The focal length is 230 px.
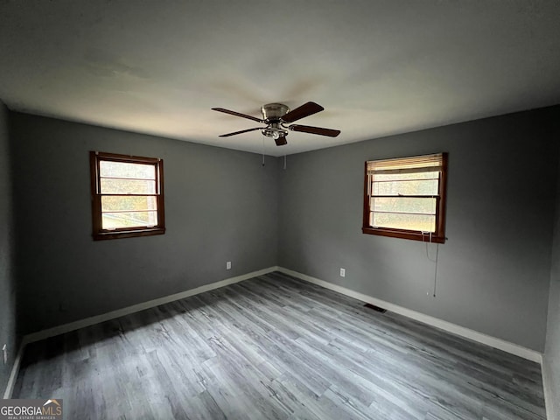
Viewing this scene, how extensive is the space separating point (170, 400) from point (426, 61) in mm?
2951

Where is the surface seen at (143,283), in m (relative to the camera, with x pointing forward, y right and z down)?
(3.13, -1.87, 1.02)

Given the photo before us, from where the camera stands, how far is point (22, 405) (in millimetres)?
1622

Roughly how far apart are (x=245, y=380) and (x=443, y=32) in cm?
271

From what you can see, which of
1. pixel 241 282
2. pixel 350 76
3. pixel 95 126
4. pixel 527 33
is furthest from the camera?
pixel 241 282

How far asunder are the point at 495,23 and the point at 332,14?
2.54 feet

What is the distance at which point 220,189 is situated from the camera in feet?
12.7

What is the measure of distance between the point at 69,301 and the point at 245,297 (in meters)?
2.11

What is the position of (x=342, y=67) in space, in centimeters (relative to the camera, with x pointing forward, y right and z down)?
(146, 40, -91)

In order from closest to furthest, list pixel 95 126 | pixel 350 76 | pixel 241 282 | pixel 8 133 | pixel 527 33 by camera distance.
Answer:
pixel 527 33 → pixel 350 76 → pixel 8 133 → pixel 95 126 → pixel 241 282

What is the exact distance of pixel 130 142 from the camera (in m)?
2.96

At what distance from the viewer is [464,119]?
96.3 inches

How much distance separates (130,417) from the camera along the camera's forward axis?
5.23 ft

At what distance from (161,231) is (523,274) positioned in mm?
4223

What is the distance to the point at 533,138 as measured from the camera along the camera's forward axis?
216 centimetres

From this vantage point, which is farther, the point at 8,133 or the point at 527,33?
the point at 8,133

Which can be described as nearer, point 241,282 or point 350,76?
point 350,76

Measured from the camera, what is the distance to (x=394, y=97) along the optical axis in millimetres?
1902

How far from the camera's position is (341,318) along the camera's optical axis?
2938 mm

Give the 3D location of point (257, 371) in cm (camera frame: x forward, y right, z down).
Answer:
(205, -20, 145)

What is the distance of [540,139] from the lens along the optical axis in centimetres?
213

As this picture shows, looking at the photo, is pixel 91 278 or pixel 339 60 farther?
pixel 91 278

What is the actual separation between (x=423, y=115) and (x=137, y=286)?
3.99 m
